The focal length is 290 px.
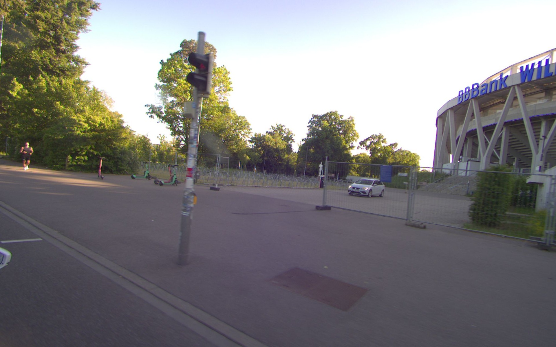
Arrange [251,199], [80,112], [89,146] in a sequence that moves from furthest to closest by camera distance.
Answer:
[80,112], [89,146], [251,199]

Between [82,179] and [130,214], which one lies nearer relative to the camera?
[130,214]

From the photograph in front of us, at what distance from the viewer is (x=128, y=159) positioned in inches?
886

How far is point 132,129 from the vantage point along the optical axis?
24.0 meters

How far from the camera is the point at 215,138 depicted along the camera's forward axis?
49.0 meters

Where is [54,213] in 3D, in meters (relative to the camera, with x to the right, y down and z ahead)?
(-5.71, 0.78, 7.27)

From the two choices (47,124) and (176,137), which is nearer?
(47,124)

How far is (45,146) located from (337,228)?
920 inches

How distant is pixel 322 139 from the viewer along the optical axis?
70379mm

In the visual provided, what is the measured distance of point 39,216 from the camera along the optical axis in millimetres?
6839

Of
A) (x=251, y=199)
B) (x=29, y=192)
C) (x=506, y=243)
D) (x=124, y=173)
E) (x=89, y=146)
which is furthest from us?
(x=124, y=173)

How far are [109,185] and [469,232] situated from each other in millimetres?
15929

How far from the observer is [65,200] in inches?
366

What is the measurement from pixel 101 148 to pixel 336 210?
1702 cm

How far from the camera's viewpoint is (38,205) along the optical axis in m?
8.09

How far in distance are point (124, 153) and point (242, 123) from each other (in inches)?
2329

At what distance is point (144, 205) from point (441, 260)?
28.6ft

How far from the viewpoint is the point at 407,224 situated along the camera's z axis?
389 inches

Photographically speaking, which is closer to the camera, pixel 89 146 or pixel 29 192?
pixel 29 192

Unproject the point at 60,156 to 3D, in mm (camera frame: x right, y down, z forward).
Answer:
(-15049, -1644, 19680)

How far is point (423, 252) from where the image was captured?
652 centimetres

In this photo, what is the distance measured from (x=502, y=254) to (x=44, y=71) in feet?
136

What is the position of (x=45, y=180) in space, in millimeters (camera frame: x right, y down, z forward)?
(-11417, -26, 13971)
